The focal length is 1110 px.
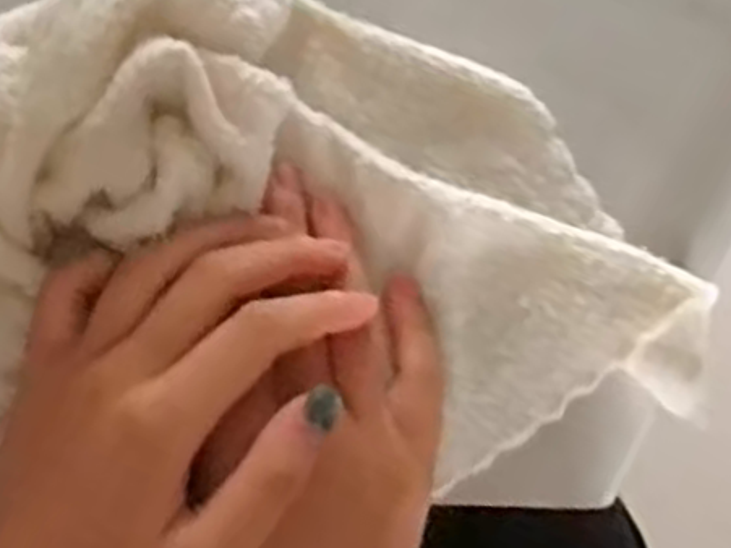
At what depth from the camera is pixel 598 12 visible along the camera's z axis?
39.9 centimetres

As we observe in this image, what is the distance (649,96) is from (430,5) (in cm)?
8.1

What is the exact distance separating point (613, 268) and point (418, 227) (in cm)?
5.9

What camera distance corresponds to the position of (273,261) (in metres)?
0.313

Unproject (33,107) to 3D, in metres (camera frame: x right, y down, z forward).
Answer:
(-0.089, -0.044, 0.292)

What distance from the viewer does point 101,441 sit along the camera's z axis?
0.281 meters

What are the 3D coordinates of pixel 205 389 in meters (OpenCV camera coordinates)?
(-0.042, 0.030, 0.285)

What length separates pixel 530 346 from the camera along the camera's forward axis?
33.5 centimetres

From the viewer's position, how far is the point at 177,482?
27.8 cm

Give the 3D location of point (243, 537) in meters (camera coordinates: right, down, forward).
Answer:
(-0.031, 0.067, 0.279)

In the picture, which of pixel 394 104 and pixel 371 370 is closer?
pixel 371 370

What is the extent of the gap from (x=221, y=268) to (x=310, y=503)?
0.228 ft

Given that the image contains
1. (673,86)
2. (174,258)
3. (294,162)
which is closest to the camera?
(174,258)

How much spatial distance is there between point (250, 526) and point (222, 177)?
0.104 metres

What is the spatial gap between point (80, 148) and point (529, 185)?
0.144m

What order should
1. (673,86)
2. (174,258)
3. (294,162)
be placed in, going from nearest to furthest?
(174,258) → (294,162) → (673,86)

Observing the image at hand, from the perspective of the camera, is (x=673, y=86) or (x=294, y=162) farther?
(x=673, y=86)

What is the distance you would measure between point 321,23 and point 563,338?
0.128 meters

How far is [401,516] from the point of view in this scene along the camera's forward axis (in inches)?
12.29

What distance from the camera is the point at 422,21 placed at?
400 mm

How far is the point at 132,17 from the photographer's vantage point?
306 mm

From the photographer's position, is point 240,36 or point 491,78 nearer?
point 240,36

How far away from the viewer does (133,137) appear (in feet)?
0.988
